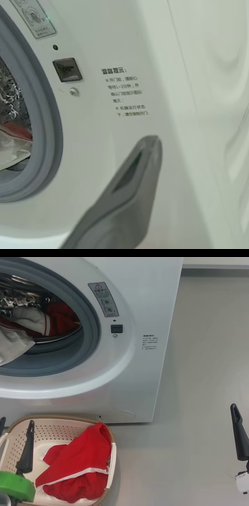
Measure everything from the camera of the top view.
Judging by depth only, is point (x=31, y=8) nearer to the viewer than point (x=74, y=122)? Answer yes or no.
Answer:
Yes.
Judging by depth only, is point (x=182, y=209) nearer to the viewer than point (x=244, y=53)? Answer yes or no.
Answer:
Yes.
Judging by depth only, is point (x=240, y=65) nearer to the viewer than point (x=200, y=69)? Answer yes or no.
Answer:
No.
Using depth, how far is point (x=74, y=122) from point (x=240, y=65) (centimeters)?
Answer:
Roughly 28 centimetres.
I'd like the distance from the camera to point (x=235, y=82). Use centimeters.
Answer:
49 centimetres from the camera.
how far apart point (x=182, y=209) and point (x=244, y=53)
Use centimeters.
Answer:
approx 32 centimetres
